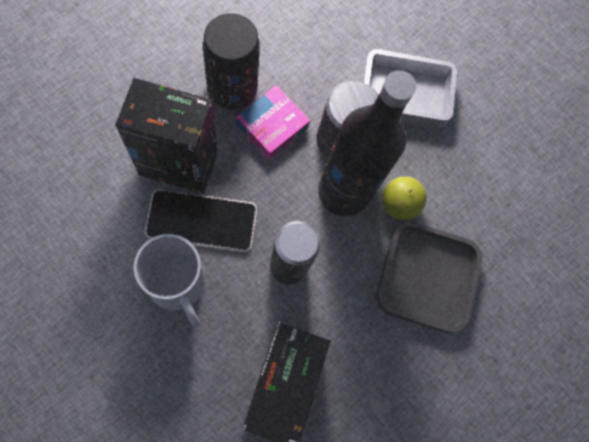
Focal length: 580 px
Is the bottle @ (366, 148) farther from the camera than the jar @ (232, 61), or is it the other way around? The jar
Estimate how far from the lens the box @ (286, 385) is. Roughly 26.8 inches
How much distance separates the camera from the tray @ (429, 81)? Roughly 35.3 inches
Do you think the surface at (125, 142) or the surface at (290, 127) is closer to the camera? The surface at (125, 142)
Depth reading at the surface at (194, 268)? Roughly 30.9 inches
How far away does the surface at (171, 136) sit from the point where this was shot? Roughly 26.1 inches
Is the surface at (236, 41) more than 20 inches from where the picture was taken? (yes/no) Yes
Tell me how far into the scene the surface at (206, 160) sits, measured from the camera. Roughly 29.8 inches
